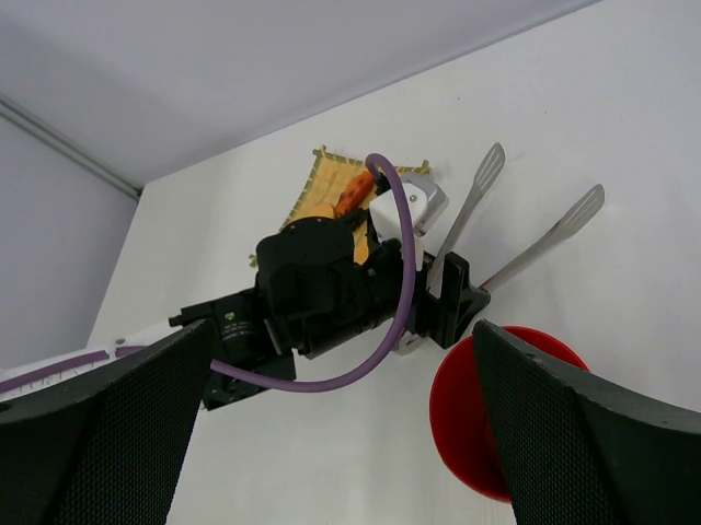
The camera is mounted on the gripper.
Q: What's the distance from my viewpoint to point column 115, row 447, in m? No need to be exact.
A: approximately 0.09 m
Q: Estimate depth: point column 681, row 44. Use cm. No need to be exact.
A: approximately 48 cm
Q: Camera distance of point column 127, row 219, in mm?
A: approximately 1036 mm
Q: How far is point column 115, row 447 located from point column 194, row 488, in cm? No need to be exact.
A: approximately 55 cm
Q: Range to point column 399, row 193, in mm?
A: approximately 327 mm
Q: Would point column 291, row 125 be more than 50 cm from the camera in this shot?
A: yes
